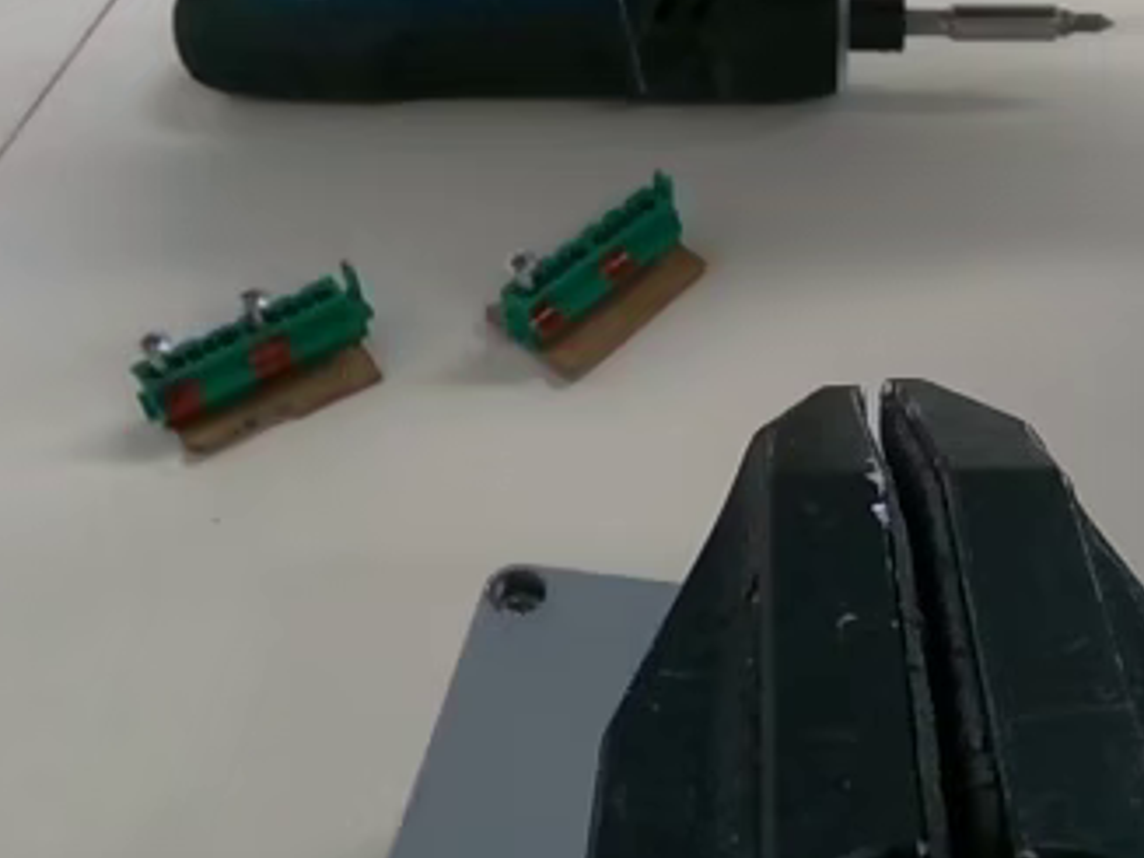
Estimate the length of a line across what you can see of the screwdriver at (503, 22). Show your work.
True span ≈ 24.6 cm
Edge pixels: (176, 22), (1110, 22)
Span in pixels = 1110 - 176 = 934 px
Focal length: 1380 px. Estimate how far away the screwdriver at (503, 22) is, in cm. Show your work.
Depth = focal length · true span / span in pixels = 1380 · 24.6 / 934 = 36.3 cm
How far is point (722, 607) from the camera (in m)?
0.070
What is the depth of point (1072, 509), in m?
0.073
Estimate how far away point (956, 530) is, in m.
0.072
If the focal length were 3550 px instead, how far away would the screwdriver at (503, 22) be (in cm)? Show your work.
Depth = focal length · true span / span in pixels = 3550 · 24.6 / 934 = 93.5 cm
